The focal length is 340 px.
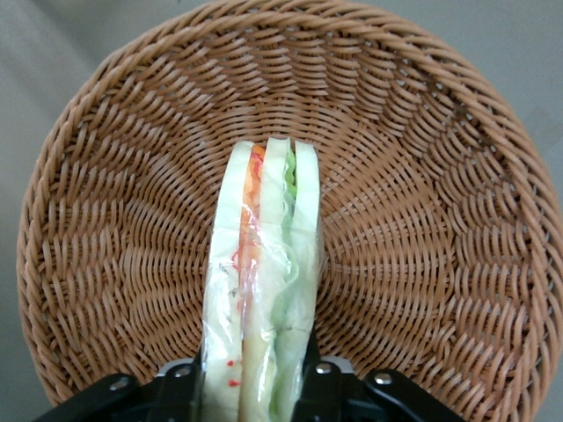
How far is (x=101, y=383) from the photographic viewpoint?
0.102m

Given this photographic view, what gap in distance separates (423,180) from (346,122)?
0.060 m

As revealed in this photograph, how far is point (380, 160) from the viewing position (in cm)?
21.0

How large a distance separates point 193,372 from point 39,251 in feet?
0.494

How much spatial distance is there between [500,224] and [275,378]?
13.9 cm

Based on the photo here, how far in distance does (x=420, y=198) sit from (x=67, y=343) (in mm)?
235

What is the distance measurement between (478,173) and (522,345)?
3.48 inches

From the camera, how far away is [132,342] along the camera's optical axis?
0.235m

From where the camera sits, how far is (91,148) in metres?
0.202

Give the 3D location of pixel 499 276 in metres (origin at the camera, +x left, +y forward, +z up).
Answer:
(-0.114, 0.180, -0.032)

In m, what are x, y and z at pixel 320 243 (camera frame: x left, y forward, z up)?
(-0.020, 0.187, -0.015)

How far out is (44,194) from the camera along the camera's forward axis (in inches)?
7.66

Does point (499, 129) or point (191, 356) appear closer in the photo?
point (499, 129)

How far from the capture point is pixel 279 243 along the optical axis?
0.447ft

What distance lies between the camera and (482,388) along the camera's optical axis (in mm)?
177

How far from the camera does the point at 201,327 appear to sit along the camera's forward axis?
0.225 m

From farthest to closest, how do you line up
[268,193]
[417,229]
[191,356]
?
[191,356] > [417,229] > [268,193]

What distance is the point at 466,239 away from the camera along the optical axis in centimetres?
19.8

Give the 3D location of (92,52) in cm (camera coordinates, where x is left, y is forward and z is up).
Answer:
(14.0, 24.8, 12.0)

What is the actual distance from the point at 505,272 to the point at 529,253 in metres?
0.017

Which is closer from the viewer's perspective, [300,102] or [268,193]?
[268,193]

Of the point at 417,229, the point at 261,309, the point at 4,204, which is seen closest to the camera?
the point at 261,309

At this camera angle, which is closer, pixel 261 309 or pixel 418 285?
pixel 261 309
